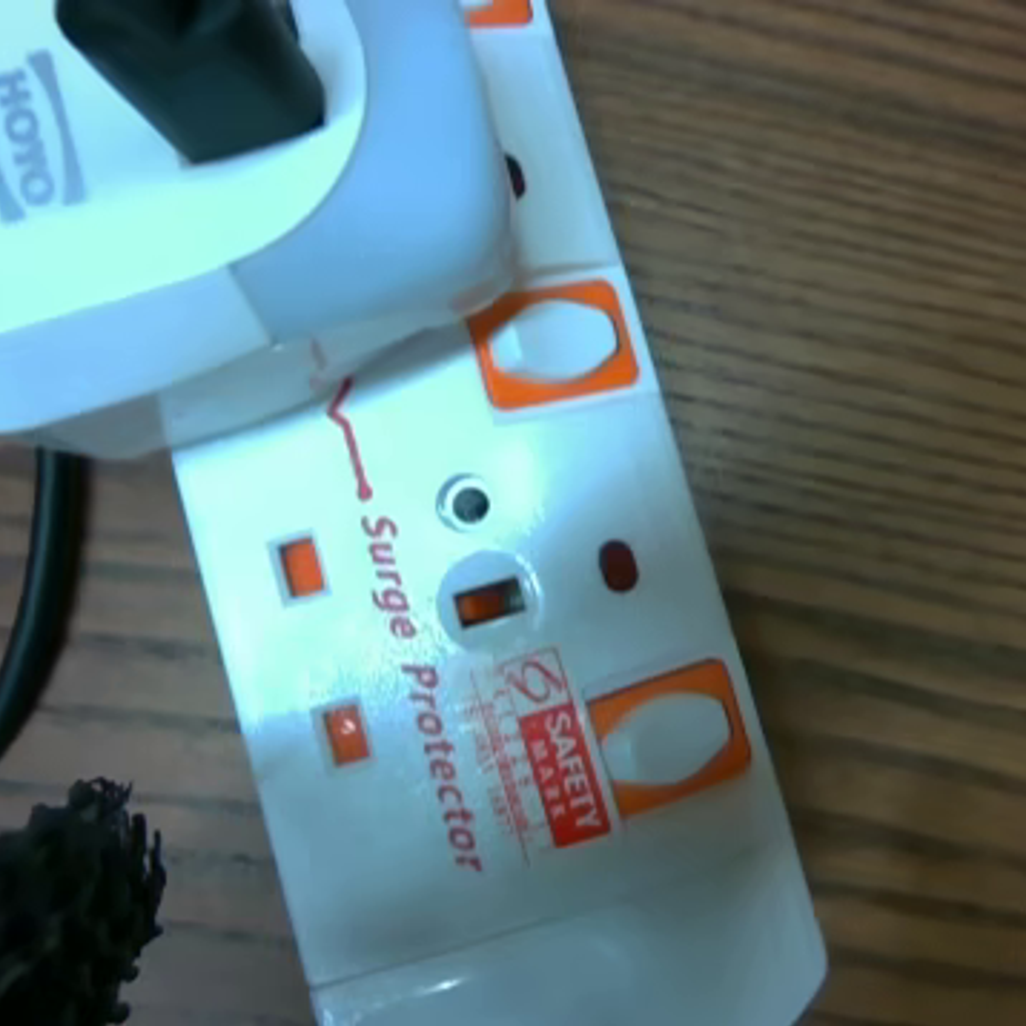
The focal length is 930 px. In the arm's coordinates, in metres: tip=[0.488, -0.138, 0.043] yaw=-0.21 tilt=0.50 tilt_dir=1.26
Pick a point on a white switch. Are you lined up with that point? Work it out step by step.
White switch: pixel (672, 732)
Where the gripper would land: (610, 798)
Error right in the image: about 0.008 m
Error up in the image: about 0.008 m
Image right, in the arm's axes = (cos(yaw), sin(yaw)) = (cos(-0.21), sin(-0.21)) = (0.978, -0.208)
Image up, in the arm's axes = (-sin(yaw), cos(yaw)) = (0.208, 0.978)
Move = error right * image right + error up * image up = 0.008 * (0.978, -0.208) + 0.008 * (0.208, 0.978) = (0.009, 0.006) m
Target = tip + move = (0.488, -0.138) + (0.009, 0.006) = (0.497, -0.132) m
Distance to move = sqrt(0.009^2 + 0.006^2) = 0.011 m
Lined up (within 0.02 m)? 0.011 < 0.02, so yes
